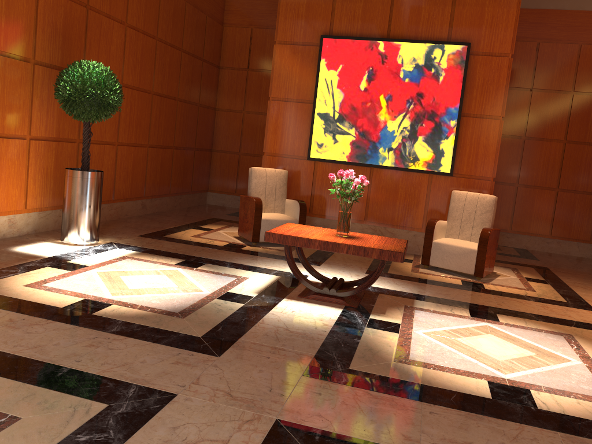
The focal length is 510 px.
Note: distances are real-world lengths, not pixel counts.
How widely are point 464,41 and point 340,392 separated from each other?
5.42 m

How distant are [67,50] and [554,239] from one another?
7870 mm

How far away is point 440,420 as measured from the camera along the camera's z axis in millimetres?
2524

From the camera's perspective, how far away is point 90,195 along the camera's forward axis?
17.9 feet

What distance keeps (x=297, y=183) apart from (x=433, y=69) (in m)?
2.42

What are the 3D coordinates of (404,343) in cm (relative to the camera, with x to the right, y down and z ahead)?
(75, 98, 355)

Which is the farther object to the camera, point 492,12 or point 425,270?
point 492,12

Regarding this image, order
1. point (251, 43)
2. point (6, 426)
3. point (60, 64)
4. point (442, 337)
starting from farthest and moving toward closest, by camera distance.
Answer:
point (251, 43), point (60, 64), point (442, 337), point (6, 426)

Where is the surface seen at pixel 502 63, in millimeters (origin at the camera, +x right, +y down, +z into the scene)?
(2663, -1781, 6600)

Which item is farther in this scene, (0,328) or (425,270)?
(425,270)

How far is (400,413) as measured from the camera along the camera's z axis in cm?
255

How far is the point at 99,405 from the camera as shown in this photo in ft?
7.61

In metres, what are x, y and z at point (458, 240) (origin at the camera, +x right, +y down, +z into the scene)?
(1.95, 0.46, 6.14)

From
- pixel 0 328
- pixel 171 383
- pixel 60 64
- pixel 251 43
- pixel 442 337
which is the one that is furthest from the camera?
pixel 251 43

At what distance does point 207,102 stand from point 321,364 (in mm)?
7356

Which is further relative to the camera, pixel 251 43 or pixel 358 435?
pixel 251 43

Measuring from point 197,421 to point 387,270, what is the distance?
3857 millimetres

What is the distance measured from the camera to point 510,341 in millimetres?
3836

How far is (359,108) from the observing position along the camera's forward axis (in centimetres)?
704

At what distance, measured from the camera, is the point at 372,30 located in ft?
22.9

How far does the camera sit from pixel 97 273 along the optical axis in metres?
4.44

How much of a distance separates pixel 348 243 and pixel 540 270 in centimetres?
394

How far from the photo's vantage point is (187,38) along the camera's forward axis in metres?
8.51
